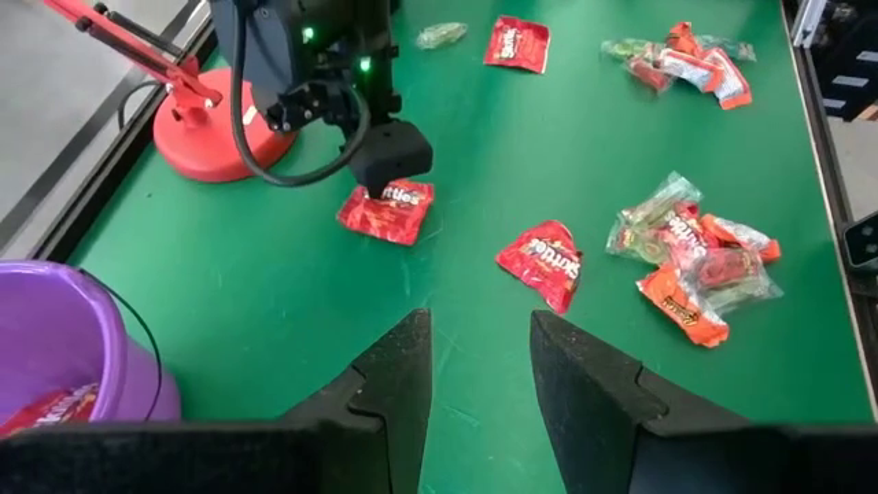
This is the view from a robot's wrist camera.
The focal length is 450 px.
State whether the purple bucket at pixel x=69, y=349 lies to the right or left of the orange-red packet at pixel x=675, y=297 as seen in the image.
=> left
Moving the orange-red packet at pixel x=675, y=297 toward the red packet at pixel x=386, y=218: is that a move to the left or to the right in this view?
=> left
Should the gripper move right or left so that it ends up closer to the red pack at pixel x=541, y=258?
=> right
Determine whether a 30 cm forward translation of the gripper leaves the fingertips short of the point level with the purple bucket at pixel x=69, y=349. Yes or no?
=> no
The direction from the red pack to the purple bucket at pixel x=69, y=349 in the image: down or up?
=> down
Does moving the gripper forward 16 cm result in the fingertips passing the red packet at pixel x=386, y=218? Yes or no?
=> no
